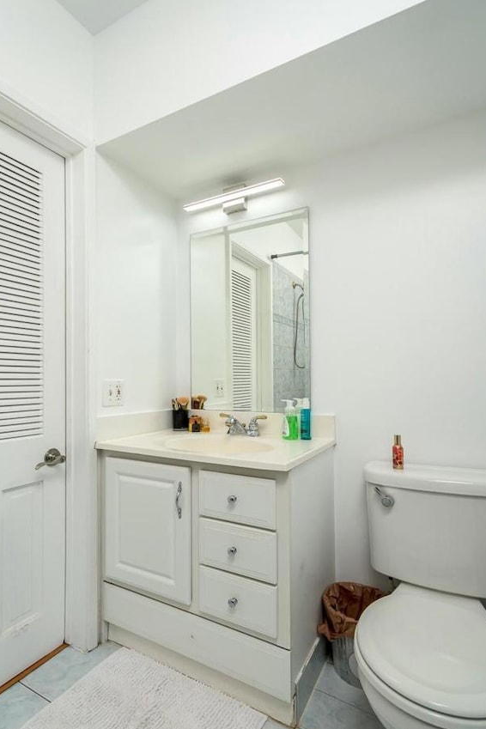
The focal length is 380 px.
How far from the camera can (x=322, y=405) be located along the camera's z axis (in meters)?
1.77

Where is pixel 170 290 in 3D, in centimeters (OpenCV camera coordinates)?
(-41, -41, 215)

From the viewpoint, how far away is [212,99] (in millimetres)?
1411

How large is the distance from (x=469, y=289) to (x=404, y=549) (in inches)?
39.4

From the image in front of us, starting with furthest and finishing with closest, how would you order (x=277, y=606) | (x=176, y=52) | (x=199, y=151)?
(x=199, y=151), (x=176, y=52), (x=277, y=606)

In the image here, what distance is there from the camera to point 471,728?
0.82 metres

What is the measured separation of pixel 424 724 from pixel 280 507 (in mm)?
582

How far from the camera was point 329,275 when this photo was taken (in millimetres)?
1786

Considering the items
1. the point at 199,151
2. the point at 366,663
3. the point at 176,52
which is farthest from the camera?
the point at 199,151

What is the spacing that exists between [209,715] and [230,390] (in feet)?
4.21

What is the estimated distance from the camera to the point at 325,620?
152 centimetres

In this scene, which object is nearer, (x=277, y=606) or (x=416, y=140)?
(x=277, y=606)

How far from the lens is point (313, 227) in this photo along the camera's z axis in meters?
1.83

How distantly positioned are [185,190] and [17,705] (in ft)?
7.62

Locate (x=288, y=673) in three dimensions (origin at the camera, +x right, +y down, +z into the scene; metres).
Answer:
(0.14, 0.98, 1.21)

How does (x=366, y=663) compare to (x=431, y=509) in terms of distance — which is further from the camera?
(x=431, y=509)

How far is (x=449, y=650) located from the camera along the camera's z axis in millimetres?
1020

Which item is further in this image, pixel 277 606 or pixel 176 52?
pixel 176 52

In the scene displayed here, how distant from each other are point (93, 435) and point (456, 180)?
1.80 m

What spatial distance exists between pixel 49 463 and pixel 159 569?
61cm

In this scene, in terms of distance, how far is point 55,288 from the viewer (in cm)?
160

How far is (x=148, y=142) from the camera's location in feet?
5.43

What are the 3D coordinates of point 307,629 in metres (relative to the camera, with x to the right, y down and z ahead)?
(0.23, 0.95, 1.37)
